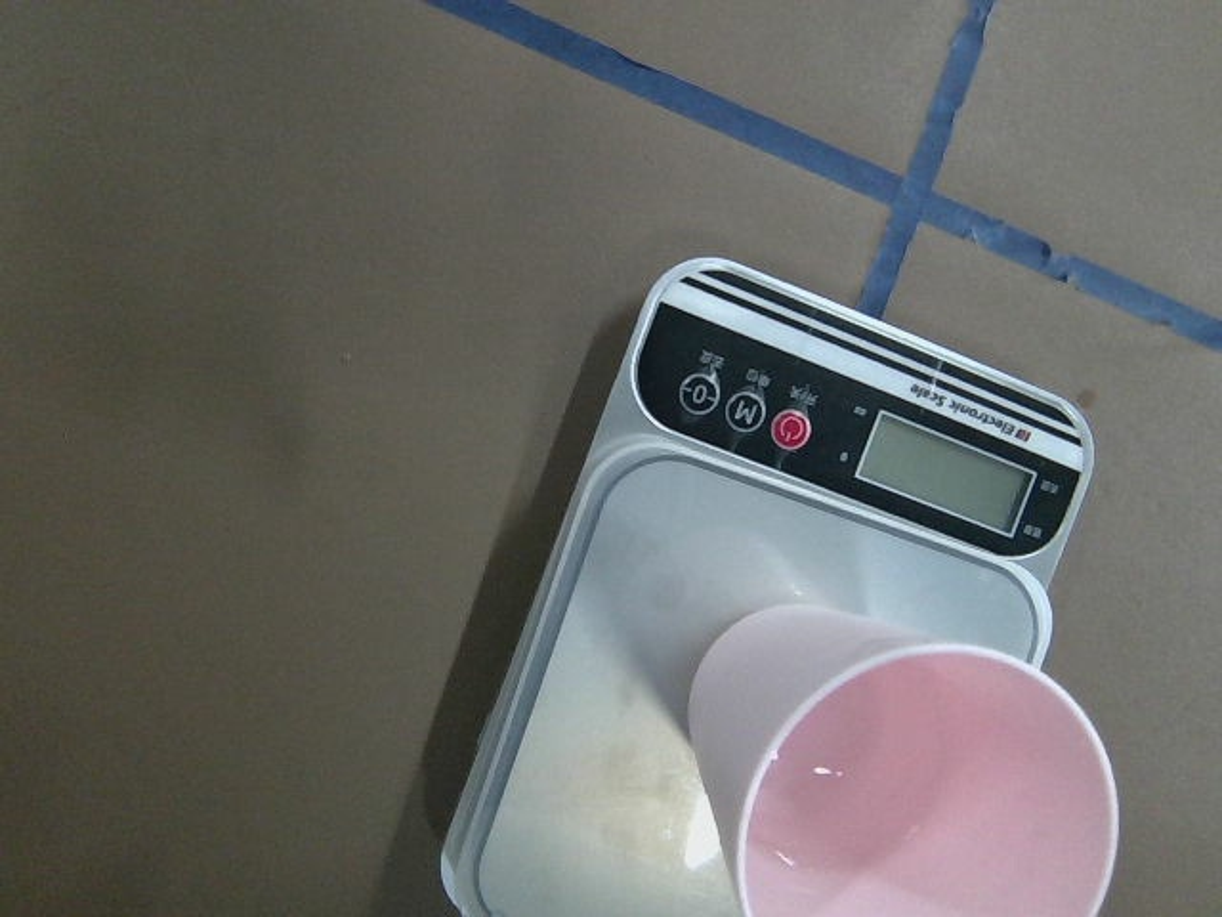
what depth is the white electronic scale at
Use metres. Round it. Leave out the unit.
0.26

